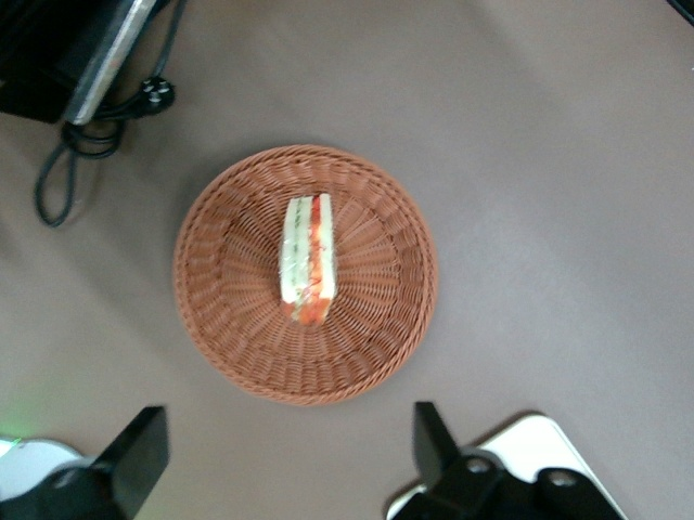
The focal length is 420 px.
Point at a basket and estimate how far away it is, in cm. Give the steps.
Pixel: (228, 326)
Opposite edges: (242, 161), (367, 388)
Span in pixels = √((367 - 242)² + (388 - 161)²) = 259 px
True span ≈ 29.1 cm
Distance from the camera = focal length × true span / span in pixels = 420 × 29.1 / 259 = 47.2 cm
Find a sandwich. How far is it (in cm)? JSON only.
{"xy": [307, 258], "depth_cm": 41.4}
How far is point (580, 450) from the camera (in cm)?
54.7
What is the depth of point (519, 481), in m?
0.107
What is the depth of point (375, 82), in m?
0.484
